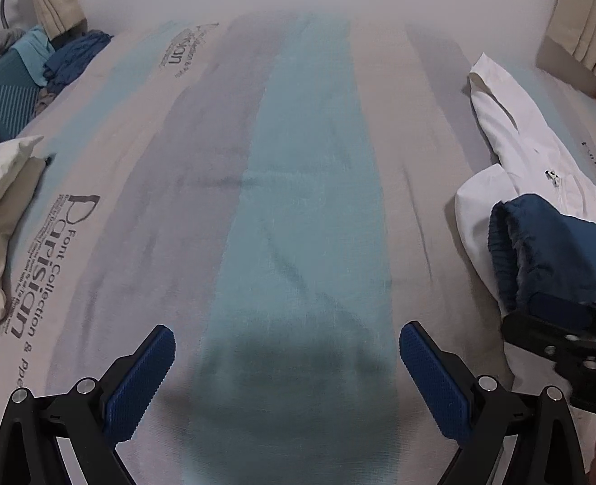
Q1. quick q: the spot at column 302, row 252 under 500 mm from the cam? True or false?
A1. true

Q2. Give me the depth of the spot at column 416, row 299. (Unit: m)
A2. Looks like 0.201 m.

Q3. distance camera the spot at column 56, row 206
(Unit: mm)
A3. 258 mm, roughly.

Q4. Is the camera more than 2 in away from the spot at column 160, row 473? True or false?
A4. true

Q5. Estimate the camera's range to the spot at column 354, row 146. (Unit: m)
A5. That's 0.293 m.

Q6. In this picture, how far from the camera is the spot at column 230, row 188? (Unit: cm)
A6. Its depth is about 26.0 cm.

